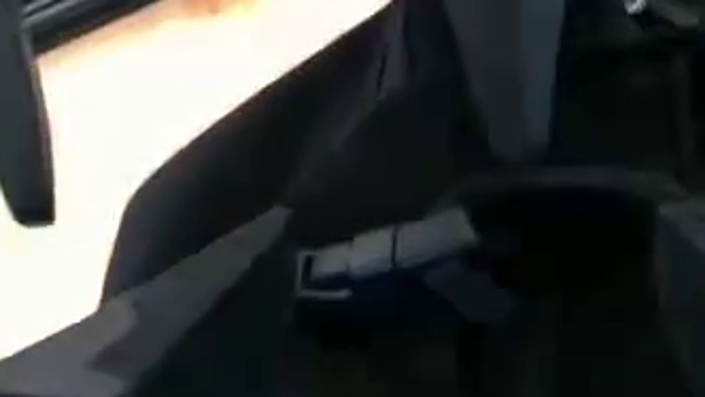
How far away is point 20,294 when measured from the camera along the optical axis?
0.286 m

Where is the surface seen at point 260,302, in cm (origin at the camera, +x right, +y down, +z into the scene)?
(-1.1, 1.3, 8.8)

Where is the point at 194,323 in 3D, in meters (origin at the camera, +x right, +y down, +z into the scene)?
(-0.015, 0.012, 0.071)

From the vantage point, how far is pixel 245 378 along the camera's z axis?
8.5 centimetres

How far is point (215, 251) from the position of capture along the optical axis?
8.9 cm

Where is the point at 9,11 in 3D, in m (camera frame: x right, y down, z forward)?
(-0.046, -0.026, 0.096)

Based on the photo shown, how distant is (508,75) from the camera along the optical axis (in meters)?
0.122

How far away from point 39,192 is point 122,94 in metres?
0.248

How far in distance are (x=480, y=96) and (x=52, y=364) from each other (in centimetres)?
9.0

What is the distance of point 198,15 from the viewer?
0.354 metres

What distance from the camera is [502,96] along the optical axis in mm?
124

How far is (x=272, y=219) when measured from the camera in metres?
0.102

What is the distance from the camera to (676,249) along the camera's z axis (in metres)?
0.096

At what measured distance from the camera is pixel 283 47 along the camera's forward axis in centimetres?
32.0
